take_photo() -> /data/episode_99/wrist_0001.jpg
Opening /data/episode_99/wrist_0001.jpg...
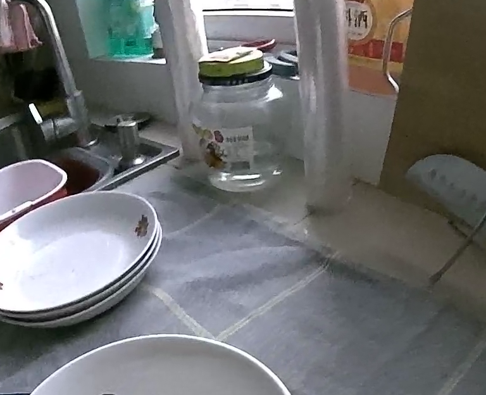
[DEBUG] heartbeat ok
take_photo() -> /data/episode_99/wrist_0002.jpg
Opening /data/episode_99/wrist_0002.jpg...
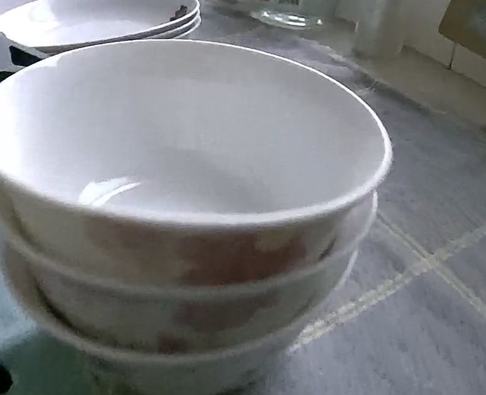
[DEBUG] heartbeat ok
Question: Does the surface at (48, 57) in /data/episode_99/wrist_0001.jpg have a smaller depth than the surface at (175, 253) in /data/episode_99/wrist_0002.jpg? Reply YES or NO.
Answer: NO.

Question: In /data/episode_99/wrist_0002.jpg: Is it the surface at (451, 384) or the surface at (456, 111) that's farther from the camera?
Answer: The surface at (456, 111).

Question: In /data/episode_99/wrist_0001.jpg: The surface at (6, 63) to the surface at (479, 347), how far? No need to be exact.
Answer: 1155 millimetres.

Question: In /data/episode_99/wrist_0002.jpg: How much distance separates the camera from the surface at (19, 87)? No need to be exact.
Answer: 128 millimetres.

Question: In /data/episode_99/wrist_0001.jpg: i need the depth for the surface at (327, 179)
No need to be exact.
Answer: 468 millimetres.

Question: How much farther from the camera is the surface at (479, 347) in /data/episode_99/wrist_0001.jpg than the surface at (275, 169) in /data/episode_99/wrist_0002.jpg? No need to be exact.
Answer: 137 millimetres.

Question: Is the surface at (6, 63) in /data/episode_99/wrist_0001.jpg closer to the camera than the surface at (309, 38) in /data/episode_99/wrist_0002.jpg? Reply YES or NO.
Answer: NO.

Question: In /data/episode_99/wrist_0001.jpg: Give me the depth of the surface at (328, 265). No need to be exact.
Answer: 398 millimetres.

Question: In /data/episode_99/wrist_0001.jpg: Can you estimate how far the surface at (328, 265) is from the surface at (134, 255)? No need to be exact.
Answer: 171 millimetres.

